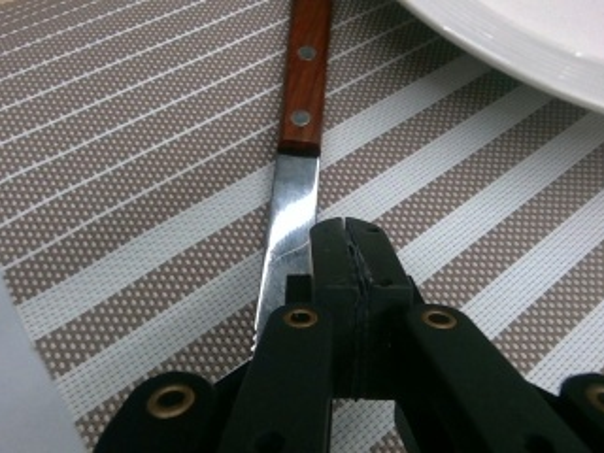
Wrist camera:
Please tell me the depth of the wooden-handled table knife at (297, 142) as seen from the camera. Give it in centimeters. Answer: 12.3
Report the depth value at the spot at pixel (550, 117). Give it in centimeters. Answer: 14.0
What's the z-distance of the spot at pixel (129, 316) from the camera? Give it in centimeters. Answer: 10.6
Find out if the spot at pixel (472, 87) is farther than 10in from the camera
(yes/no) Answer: No.
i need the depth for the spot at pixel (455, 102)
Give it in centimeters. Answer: 14.1
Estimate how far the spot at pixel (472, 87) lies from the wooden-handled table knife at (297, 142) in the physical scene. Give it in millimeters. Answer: 70
